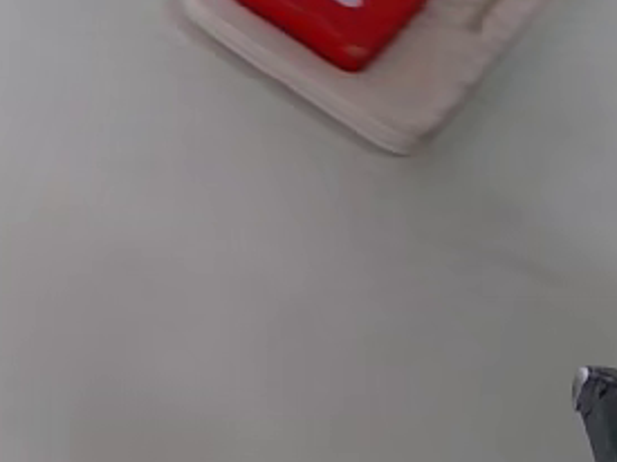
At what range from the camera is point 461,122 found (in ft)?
0.59

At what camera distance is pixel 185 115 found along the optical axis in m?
0.17

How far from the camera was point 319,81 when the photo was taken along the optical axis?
178 mm

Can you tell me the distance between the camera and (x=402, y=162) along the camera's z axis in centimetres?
17.4

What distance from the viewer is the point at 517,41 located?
0.19 metres

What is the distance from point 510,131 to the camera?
7.14 inches

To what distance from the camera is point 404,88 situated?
18.1 cm

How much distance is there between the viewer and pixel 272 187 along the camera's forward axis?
0.17m
